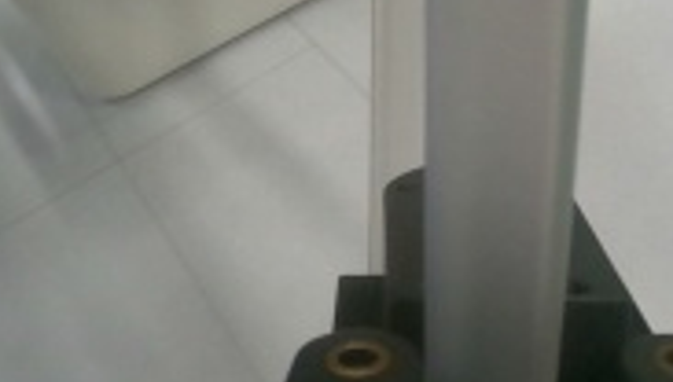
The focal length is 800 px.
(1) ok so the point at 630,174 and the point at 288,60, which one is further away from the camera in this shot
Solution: Looks like the point at 288,60.
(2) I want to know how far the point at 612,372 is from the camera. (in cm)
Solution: Roughly 7.6 cm from the viewpoint.
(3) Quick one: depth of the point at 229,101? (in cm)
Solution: 32.9 cm, roughly.
